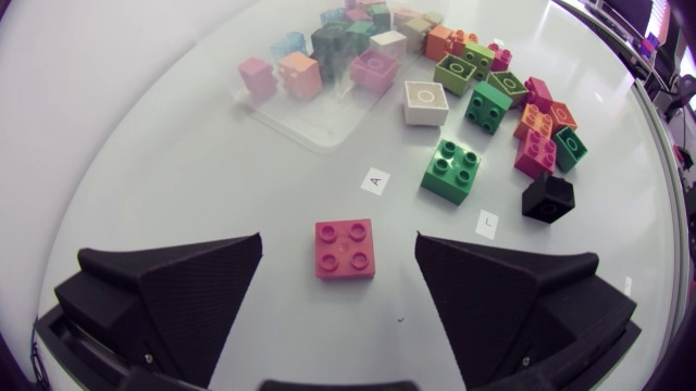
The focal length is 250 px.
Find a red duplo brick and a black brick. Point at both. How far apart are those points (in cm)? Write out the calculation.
Red duplo brick: pixel (345, 249), depth ≈ 12.8 cm
Black brick: pixel (548, 196), depth ≈ 11.4 cm
Offset across the image ≈ 13.3 cm
Depth offset = 12.8 − 11.4 = 1.4 cm
Total distance = √(offset across the image² + depth offset²) = √(13.3² + 1.4²) = 13.4 cm
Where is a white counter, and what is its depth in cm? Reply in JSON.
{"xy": [196, 186], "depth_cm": 18.3}
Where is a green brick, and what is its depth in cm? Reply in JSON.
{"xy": [454, 172], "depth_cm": 14.4}
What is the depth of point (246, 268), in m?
0.087
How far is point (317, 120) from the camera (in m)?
0.186
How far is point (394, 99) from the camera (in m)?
0.206
